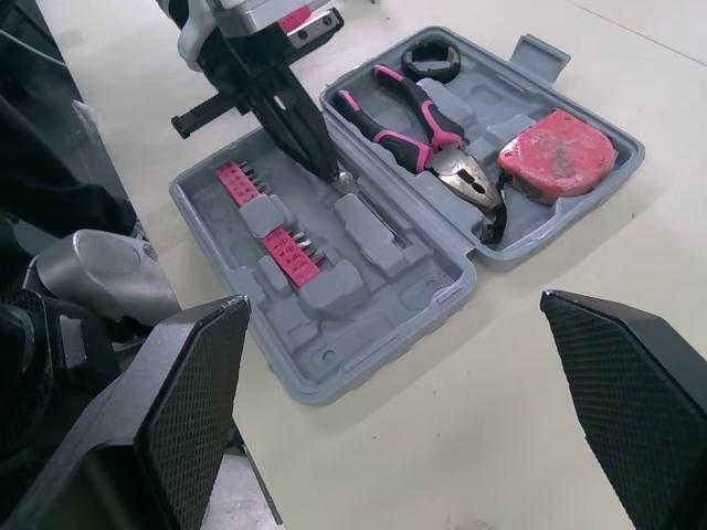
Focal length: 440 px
Q1. Wiping the photo from its left edge toward its right edge, which gets reached sooner, the pink tape measure or the black tape roll?
A1. The black tape roll.

Q2. If the arm carries something sideways from the black tape roll to the pink tape measure, which direction does it move across the picture, right or left?
A2. Right.

Q3. Which of the pink tape measure or the black tape roll would a wiper moving downward from the image's top border reach sooner?
A3. The black tape roll.

